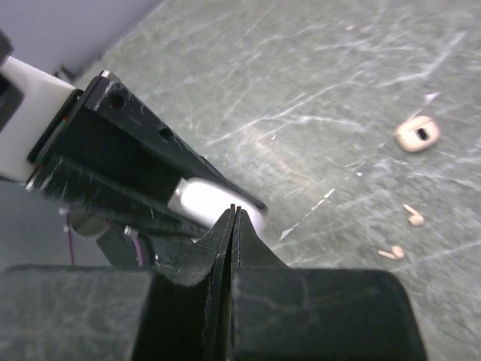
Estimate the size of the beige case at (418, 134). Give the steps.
True span ≈ 4.7 cm
Edge pixels: (408, 119), (427, 147)
Span in the image = √((427 − 408)² + (147 − 119)²) = 34 px
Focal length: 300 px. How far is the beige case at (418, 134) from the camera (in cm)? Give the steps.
Depth = focal length × true span ÷ span in the image = 300 × 4.7 ÷ 34 = 41.5 cm
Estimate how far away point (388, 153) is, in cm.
43.5
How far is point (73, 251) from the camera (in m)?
0.493
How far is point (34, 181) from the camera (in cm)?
15.0
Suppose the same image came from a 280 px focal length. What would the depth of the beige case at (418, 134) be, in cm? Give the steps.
Depth = focal length × true span ÷ span in the image = 280 × 4.7 ÷ 34 = 38.7 cm
